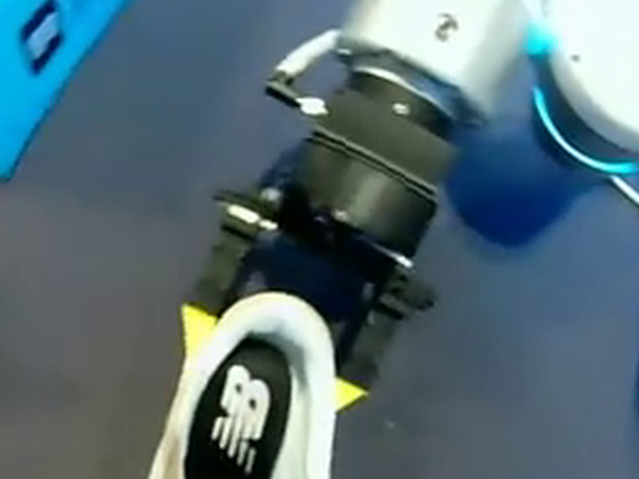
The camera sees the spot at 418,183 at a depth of 10.0 in.
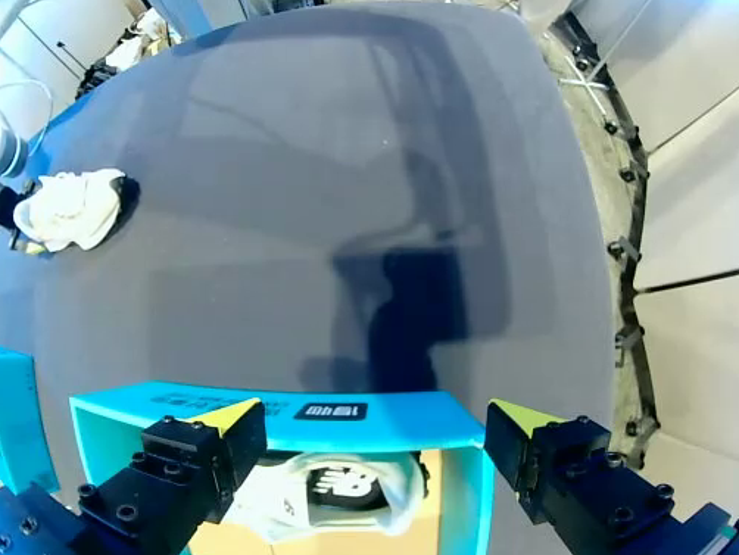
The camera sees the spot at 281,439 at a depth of 6.7 in.
